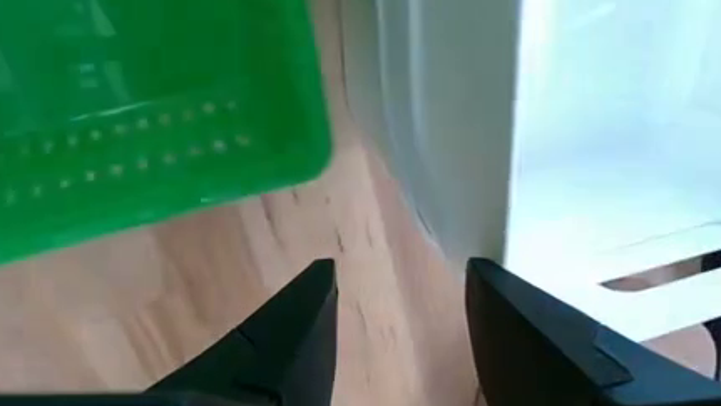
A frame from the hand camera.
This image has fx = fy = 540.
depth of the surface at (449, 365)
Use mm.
296 mm.
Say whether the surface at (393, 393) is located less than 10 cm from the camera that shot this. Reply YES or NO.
NO.
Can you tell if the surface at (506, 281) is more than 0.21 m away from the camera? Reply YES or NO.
NO.
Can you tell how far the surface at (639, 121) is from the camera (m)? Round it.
0.25 m.
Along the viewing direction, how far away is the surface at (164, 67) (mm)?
180 mm.
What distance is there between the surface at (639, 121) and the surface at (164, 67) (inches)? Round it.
8 in.
